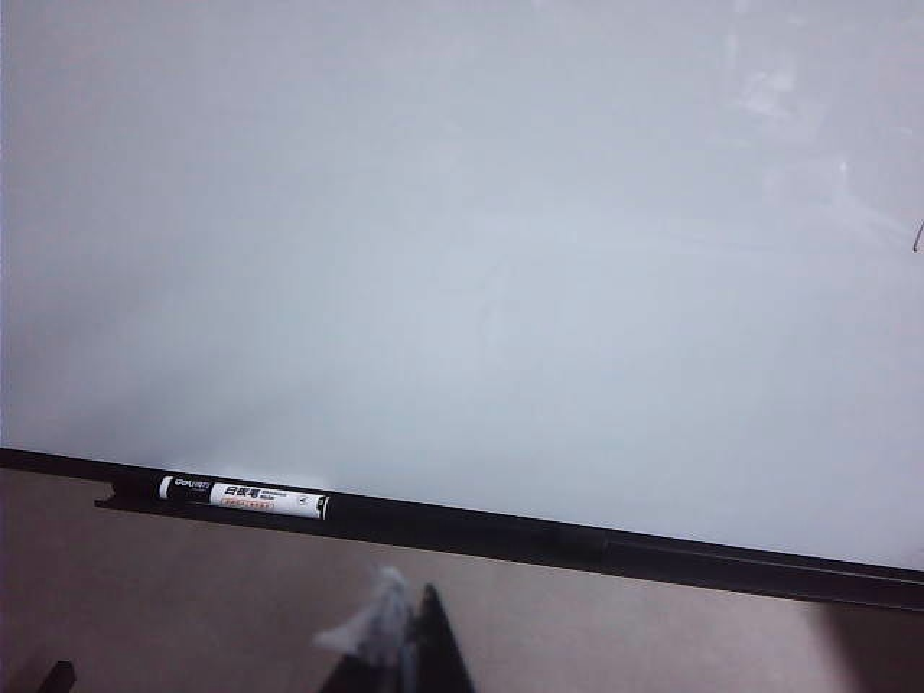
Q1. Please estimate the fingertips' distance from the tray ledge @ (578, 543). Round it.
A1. About 38 centimetres from the tray ledge @ (578, 543).

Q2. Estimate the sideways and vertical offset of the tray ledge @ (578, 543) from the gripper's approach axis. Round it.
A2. You'd move 8 centimetres to the right and 26 centimetres down.

